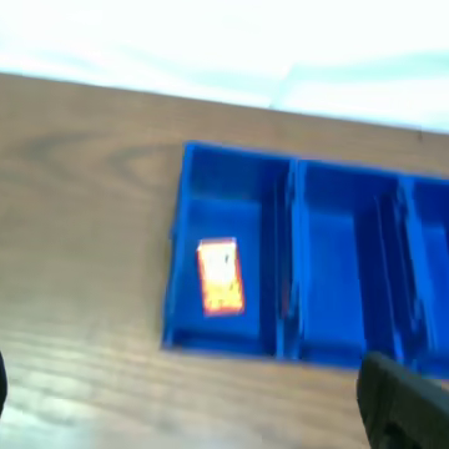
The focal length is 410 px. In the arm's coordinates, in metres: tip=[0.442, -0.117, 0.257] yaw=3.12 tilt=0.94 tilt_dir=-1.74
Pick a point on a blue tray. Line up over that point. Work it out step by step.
Blue tray: at (293, 255)
Spot straight below the gripper: (128, 407)
Gap right in the picture ~ 0.115 m
Gap up in the picture ~ 0.111 m
Picture right, in the arm's axes = (cos(yaw), sin(yaw)) = (cos(3.12), sin(3.12)) = (-1.000, 0.022)
Picture up, in the arm's axes = (-sin(yaw), cos(yaw)) = (-0.022, -1.000)
Move = gap right * picture right + gap up * picture up = 0.115 * (-1.000, 0.022) + 0.111 * (-0.022, -1.000) = (-0.117, -0.108) m
Goal = tip + move = (0.442, -0.117) + (-0.117, -0.108) = (0.325, -0.225) m
Distance to move = sqrt((-0.117)**2 + (-0.108)**2) = 0.159 m
Already lined up (within 0.02 m)? 0.159 >= 0.02, so no
